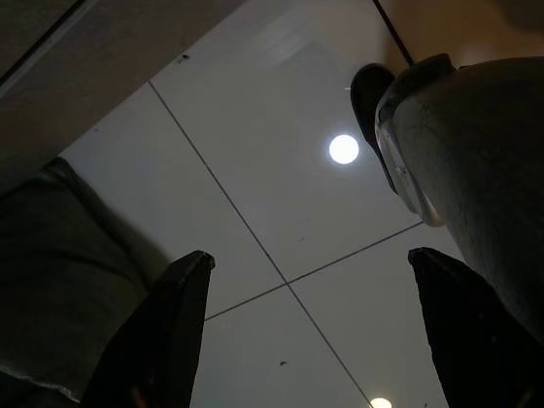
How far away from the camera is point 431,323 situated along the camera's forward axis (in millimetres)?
96

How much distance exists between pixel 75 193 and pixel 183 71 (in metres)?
0.28

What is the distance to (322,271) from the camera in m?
0.69

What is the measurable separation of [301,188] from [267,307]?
241 mm

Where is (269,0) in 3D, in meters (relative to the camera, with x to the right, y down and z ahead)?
(-0.003, -0.276, 0.542)

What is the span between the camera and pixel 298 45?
0.56 metres

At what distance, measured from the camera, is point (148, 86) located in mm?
624

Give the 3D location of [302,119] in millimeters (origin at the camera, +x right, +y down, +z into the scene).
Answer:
(47, -128, 599)

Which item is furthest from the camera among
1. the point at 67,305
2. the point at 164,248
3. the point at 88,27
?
the point at 164,248

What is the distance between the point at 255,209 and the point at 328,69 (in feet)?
0.83

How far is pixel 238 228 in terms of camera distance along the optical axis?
0.69 metres

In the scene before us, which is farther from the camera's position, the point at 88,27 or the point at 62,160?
the point at 62,160

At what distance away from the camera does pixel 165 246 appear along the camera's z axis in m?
0.71

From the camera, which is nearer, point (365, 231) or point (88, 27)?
point (88, 27)

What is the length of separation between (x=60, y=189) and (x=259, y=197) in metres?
0.32

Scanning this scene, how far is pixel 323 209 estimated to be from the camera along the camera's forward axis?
0.65 metres

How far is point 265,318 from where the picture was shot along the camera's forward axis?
2.438 ft

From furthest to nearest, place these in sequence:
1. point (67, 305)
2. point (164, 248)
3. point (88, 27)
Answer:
1. point (164, 248)
2. point (67, 305)
3. point (88, 27)

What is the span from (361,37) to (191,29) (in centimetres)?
22.4

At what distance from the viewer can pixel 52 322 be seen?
50.7 centimetres

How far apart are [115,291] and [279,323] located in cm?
29.6

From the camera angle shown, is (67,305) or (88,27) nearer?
(88,27)

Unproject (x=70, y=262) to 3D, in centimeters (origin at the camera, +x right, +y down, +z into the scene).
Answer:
(-29.6, 8.7, 59.2)
